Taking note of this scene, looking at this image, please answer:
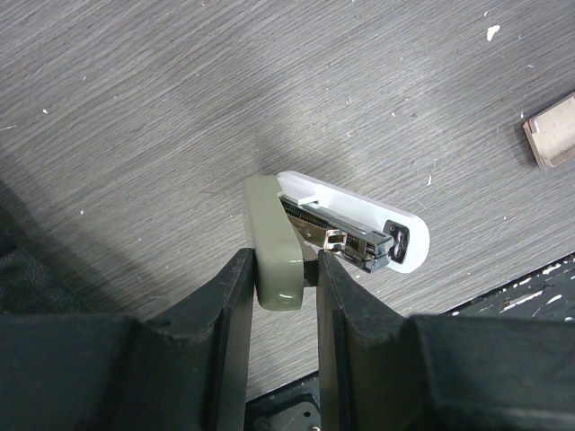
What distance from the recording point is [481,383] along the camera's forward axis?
31 millimetres

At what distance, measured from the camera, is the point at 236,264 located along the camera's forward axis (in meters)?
0.121

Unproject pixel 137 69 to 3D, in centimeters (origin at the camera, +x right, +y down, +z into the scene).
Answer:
(-10.0, -9.8, 23.2)

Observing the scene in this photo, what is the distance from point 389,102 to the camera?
24.6cm

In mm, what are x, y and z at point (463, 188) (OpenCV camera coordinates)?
(134, -22, 268)

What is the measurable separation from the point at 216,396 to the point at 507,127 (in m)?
0.276

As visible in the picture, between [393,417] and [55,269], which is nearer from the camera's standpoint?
[393,417]

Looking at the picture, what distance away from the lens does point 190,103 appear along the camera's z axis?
0.240 m

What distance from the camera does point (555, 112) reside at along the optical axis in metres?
0.253

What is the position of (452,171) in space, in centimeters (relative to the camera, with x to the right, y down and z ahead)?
(12.4, -3.5, 26.3)

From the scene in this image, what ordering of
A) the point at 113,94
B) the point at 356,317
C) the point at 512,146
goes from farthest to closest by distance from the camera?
1. the point at 512,146
2. the point at 113,94
3. the point at 356,317

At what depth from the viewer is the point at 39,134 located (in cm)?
24.2

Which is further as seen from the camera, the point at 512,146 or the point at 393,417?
the point at 512,146

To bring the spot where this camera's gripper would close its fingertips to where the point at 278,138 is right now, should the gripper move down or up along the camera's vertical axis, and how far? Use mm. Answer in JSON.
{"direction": "up", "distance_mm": 72}

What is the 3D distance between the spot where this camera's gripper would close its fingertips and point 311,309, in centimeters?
15.8

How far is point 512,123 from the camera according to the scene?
254mm

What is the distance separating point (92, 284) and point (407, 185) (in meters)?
0.258

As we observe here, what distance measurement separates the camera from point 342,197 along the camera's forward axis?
183mm

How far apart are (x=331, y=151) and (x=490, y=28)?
0.134m

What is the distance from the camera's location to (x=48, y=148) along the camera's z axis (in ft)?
0.804

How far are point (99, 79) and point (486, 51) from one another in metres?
0.263

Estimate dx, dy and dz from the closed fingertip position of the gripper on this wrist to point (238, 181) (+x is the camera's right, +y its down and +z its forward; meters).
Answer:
(-0.034, -0.043, 0.109)

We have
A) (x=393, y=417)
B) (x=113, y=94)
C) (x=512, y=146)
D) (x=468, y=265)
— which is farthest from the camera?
(x=468, y=265)

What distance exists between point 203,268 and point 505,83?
260mm

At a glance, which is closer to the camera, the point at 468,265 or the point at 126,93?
the point at 126,93

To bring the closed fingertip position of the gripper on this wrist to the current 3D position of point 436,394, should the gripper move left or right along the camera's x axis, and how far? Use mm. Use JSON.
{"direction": "right", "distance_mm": 17}

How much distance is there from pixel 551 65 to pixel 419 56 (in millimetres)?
95
